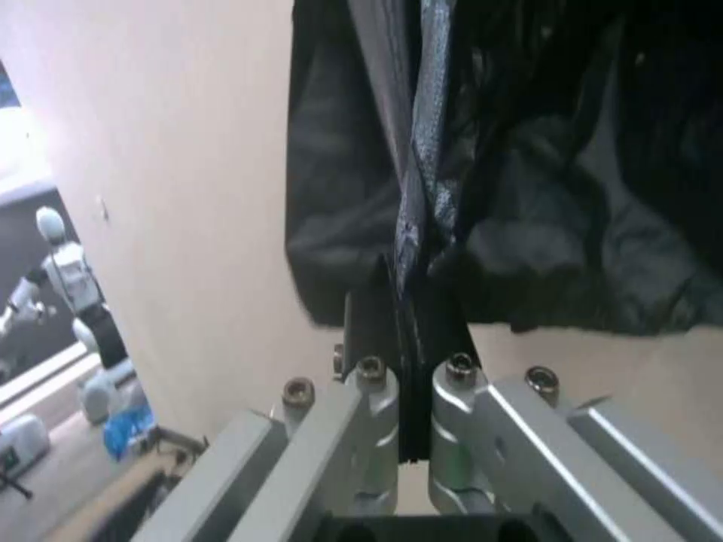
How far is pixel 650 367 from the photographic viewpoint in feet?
1.23

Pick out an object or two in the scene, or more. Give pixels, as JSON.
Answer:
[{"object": "film", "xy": [413, 218]}]

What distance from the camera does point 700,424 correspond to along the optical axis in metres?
0.36

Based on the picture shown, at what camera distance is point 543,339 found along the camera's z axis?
1.413ft
